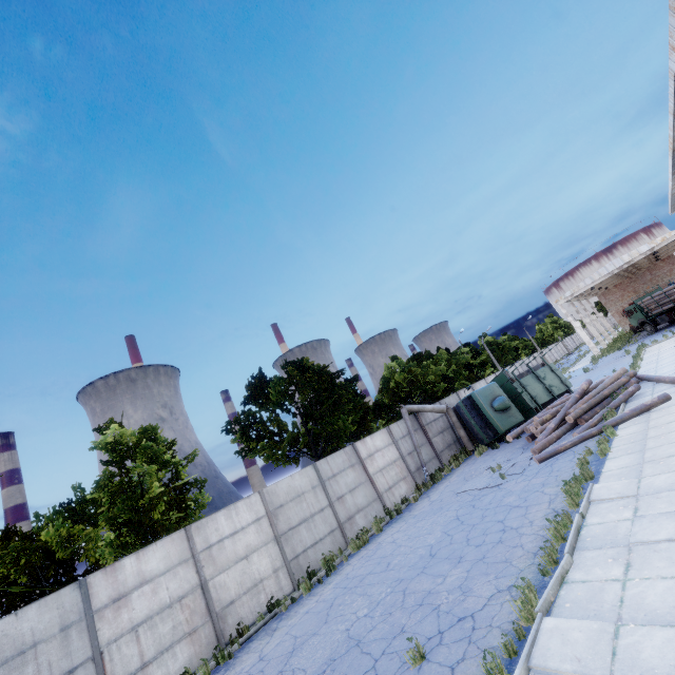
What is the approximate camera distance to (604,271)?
127 feet

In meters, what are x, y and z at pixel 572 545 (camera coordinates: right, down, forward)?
(4.71, 4.18, 6.77)

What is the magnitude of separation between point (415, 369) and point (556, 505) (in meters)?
18.2

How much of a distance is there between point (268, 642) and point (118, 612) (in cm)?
433

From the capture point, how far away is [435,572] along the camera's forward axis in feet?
28.5

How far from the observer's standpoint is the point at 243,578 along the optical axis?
1170 centimetres

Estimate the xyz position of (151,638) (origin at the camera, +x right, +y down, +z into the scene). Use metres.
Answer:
(-5.33, 8.62, 9.66)

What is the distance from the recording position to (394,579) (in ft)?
30.8

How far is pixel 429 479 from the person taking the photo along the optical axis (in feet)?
64.1

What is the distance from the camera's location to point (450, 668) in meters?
5.36

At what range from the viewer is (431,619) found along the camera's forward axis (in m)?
6.82

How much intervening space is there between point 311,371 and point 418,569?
1253 cm

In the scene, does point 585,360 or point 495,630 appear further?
point 585,360

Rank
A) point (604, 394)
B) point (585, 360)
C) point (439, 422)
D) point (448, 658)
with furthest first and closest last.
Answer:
point (585, 360) > point (439, 422) > point (604, 394) > point (448, 658)

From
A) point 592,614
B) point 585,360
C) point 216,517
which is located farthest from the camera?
point 585,360

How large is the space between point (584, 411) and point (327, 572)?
43.2 ft

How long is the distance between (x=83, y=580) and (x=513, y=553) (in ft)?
37.4

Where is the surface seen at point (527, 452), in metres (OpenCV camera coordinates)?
(8.51, 5.16, 15.09)

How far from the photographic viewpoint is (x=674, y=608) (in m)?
4.50

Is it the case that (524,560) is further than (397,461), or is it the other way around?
(397,461)

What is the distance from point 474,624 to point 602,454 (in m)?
7.56

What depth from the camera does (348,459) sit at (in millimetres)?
17109

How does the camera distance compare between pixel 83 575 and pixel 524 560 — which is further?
pixel 83 575
